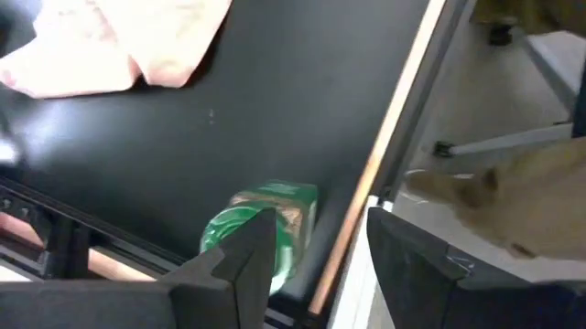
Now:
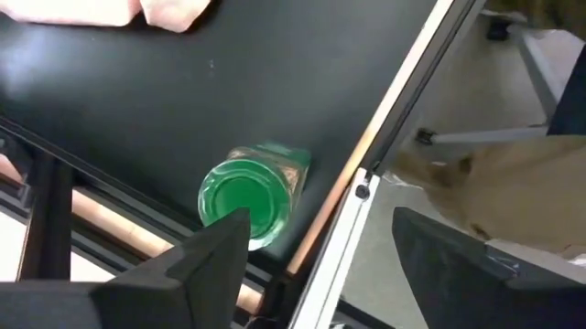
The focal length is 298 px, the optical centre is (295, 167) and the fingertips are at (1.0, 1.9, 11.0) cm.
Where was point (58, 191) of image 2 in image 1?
[75, 252]
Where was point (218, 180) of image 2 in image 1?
[219, 230]
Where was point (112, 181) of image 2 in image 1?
[127, 237]
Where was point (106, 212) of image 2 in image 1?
[123, 268]
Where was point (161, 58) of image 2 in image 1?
[163, 114]
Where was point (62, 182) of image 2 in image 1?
[80, 243]
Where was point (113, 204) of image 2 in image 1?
[128, 259]
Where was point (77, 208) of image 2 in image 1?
[94, 267]
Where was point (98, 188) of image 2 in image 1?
[114, 245]
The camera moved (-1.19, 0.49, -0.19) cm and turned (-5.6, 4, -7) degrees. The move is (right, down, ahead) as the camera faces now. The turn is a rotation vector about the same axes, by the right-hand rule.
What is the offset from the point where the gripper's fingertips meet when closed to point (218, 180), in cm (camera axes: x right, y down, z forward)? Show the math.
In image 1: (219, 230)
Lens distortion: small
With the camera's turn undone = (219, 230) rotated by (5.6, -4, 7) degrees = (192, 190)
Disparity in x = 192 - 218 = -26 px
Pixels from centre = 192 - 295 = -103 px
Depth = (focal length · move right - pixels from centre · move ahead) / disparity = (298 · (-1.19) - (-103) · (-0.19)) / (-26) = (-354.62 - 19.57) / (-26) = -374.19 / (-26) = 14.4 cm
Right of the camera = (x - centre x) · depth / focal length = (218 - 295) · 14.4 / 298 = -3.7 cm
Down from the camera = (y - centre y) · depth / focal length = (180 - 167) · 14.4 / 298 = 0.6 cm
Offset = (right, down, depth) - fingertips = (-3.7, 0.6, 14.4) - (1.0, 1.9, 11.0) = (-4.7, -1.3, 3.4) cm
Between the fingers? no
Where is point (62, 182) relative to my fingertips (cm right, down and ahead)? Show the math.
In image 1: (80, 243)
Lens distortion: small
With the camera's turn undone = (80, 243) rotated by (5.6, -4, 7) degrees = (44, 187)
Disparity in x = 44 - 62 = -18 px
Pixels from centre = 44 - 295 = -251 px
Depth = (focal length · move right - pixels from centre · move ahead) / disparity = (298 · (-1.19) - (-251) · (-0.19)) / (-18) = (-354.62 - 47.69) / (-18) = -402.31 / (-18) = 22.4 cm
Right of the camera ≈ -17.8 cm
Down from the camera ≈ 1.2 cm
Offset = (right, down, depth) - fingertips = (-17.8, 1.2, 22.4) - (1.0, 1.9, 11.0) = (-18.8, -0.7, 11.4) cm
Between the fingers? no
